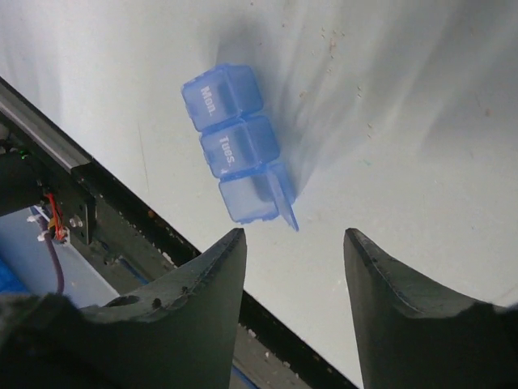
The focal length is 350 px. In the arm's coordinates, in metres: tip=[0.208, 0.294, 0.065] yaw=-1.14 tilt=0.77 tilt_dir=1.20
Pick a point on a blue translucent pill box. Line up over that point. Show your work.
Blue translucent pill box: pixel (222, 97)
Spot straight below the gripper: (348, 199)
Error right in the picture ≈ -0.062 m
Error up in the picture ≈ 0.053 m
Picture right, in the arm's axes = (cos(yaw), sin(yaw)) = (cos(-1.14), sin(-1.14)) = (0.418, -0.909)
Picture up, in the arm's axes = (-sin(yaw), cos(yaw)) = (0.909, 0.418)
Move = error right × picture right + error up × picture up = -0.062 × (0.418, -0.909) + 0.053 × (0.909, 0.418) = (0.022, 0.079) m
Goal = tip + move = (0.208, 0.294) + (0.022, 0.079) = (0.230, 0.373) m
Length of the move = √(0.022² + 0.079²) = 0.082 m
Lined up already (within 0.02 m)? 0.082 ≥ 0.02, so no
